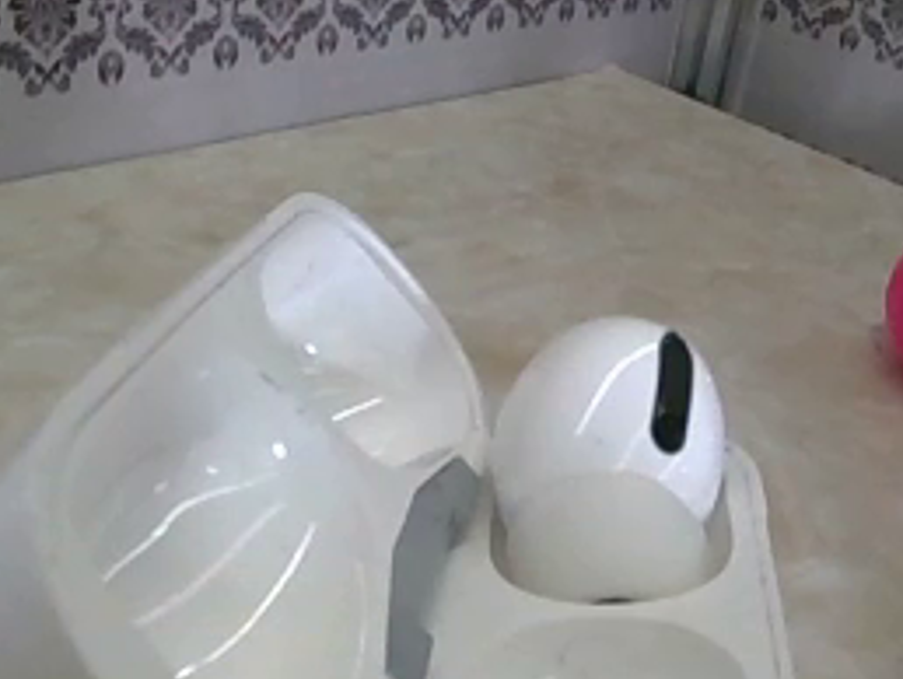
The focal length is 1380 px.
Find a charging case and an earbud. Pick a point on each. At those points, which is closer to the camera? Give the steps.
Charging case: pixel (232, 642), depth ≈ 6.1 cm
Earbud: pixel (614, 418), depth ≈ 8.5 cm
Compare the depths: 6.1 < 8.5
Closer to the camera: charging case
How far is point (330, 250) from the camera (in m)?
0.092
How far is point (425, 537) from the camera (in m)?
0.078
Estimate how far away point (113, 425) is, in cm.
6.3
